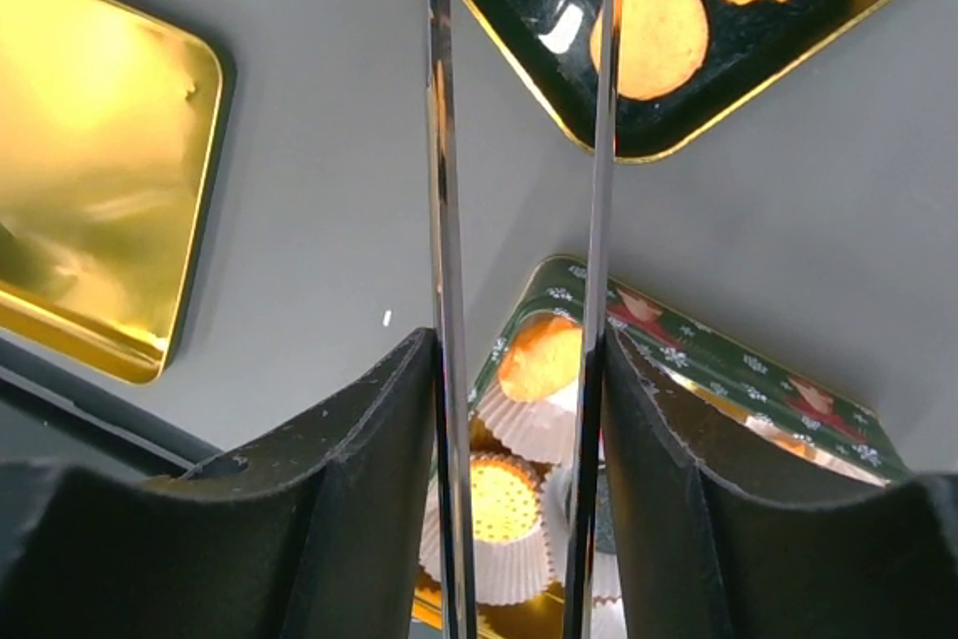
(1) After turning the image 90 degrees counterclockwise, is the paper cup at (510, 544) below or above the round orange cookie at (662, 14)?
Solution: Below
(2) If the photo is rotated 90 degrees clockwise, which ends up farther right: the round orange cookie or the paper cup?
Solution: The round orange cookie
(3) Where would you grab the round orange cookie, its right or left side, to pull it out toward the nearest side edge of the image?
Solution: Right
